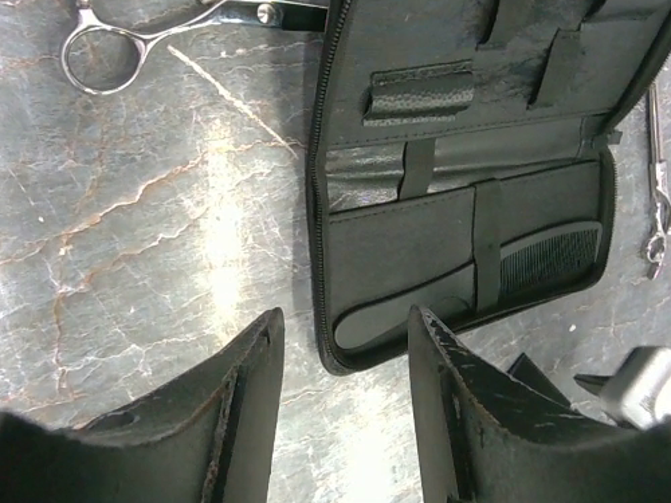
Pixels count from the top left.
Distance to the spot at (301, 164) exceeds distance to the spot at (269, 338) by how much in inches?
Answer: The spot at (301, 164) sits 4.7 in further back.
For this photo, is the spot at (542, 66) or the open case at (426, 10) closer to the camera?
Answer: The open case at (426, 10) is closest.
Note to self: check how much farther the spot at (306, 55) is from the camera than the spot at (122, 3). Measure in inches.
Answer: Close to 1.5 in.
